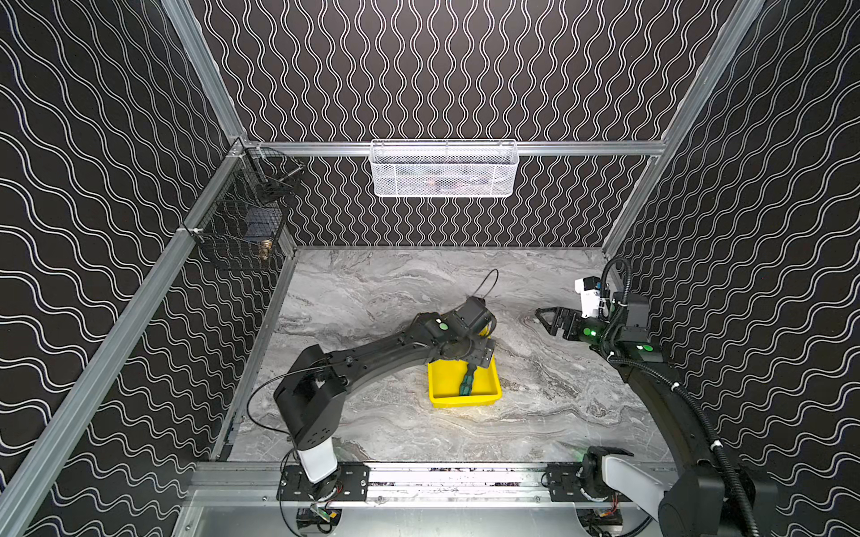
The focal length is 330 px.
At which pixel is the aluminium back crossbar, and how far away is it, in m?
(250, 147), 0.928 m
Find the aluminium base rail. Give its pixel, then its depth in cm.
(224, 485), 77.3 cm
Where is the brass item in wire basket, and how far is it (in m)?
(265, 244), 0.829 m
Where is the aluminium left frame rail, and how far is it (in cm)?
(99, 359), 53.0 cm
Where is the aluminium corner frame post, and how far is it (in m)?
(655, 167), 0.976 m
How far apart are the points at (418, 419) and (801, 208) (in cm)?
88.4
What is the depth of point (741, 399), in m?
0.71
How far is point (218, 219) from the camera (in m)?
0.89
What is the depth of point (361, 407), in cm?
87.4
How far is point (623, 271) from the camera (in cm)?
119.9
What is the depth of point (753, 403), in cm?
68.5
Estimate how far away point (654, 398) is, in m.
0.52
